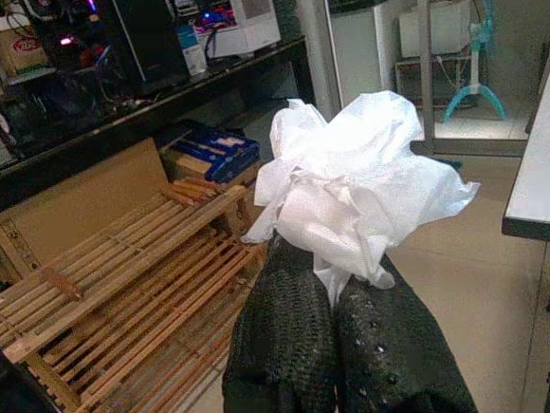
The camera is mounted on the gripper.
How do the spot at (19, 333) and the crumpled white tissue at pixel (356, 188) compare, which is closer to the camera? the crumpled white tissue at pixel (356, 188)
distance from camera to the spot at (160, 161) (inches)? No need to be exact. About 50 in.
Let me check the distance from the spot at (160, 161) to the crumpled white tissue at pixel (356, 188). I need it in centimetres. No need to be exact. Just about 126 cm.
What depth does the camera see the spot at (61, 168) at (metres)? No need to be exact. It's 0.93 m away.
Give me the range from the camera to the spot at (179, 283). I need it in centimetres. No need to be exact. Roughly 101 cm from the viewpoint.
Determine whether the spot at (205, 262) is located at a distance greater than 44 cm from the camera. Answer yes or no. yes
